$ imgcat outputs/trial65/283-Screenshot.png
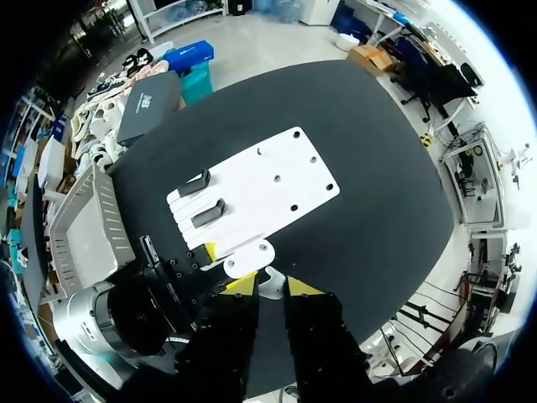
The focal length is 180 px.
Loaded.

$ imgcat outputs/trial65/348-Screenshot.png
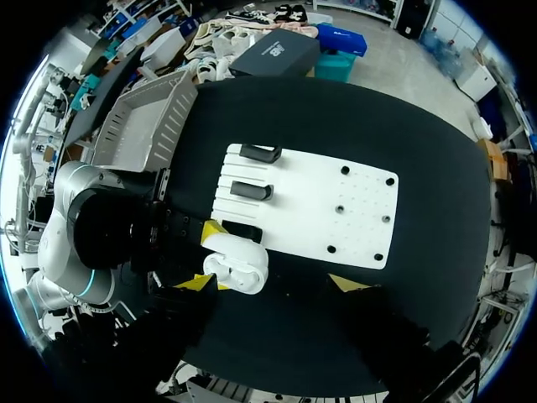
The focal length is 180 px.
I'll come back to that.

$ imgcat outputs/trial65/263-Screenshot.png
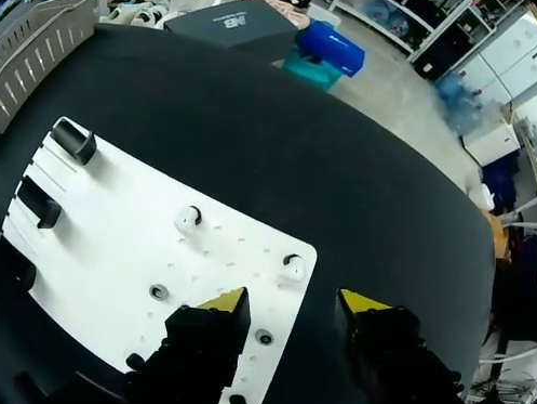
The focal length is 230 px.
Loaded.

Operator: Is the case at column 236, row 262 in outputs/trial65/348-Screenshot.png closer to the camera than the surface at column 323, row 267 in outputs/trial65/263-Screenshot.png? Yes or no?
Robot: Yes.
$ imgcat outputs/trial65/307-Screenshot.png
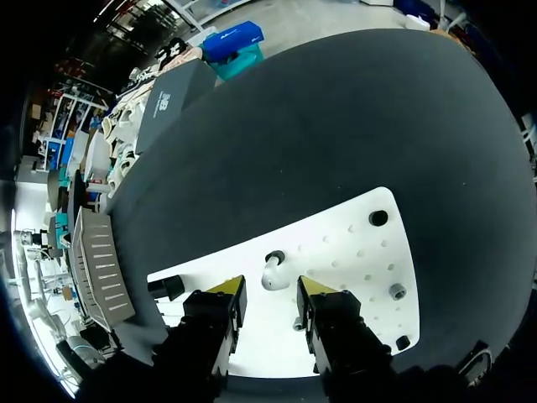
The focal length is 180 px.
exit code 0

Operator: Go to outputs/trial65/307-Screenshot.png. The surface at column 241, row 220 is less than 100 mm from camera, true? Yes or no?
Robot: No.
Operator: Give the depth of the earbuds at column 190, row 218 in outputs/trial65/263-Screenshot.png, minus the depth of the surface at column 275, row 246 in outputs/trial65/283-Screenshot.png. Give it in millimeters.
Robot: -161
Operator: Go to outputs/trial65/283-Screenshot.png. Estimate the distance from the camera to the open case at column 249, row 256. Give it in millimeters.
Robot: 158
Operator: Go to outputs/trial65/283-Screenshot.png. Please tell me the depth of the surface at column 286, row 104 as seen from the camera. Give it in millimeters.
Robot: 343
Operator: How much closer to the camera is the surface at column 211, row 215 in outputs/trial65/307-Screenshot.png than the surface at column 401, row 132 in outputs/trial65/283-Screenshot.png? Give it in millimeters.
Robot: 203
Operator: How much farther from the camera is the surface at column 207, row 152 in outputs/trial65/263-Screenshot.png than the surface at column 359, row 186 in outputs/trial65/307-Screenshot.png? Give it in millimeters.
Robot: 67
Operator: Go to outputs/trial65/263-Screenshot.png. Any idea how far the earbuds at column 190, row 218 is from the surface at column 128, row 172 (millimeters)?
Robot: 71
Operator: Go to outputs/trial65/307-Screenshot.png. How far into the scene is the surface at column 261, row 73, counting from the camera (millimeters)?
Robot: 154
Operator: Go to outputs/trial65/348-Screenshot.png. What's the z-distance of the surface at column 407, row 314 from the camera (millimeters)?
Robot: 219
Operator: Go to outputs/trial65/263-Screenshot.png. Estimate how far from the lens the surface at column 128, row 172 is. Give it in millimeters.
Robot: 160
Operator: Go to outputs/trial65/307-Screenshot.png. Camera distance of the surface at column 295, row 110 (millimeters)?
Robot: 140
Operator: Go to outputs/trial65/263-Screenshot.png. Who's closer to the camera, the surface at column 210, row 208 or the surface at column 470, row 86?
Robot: surface at column 210, row 208
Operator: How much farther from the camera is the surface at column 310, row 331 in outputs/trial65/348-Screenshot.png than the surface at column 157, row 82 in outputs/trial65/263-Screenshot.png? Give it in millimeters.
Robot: 50
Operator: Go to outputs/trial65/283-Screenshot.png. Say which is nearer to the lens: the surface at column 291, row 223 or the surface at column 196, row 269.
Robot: surface at column 196, row 269
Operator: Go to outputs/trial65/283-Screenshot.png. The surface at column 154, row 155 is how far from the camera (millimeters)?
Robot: 311
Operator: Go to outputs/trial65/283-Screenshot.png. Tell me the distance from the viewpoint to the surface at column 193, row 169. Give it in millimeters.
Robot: 314
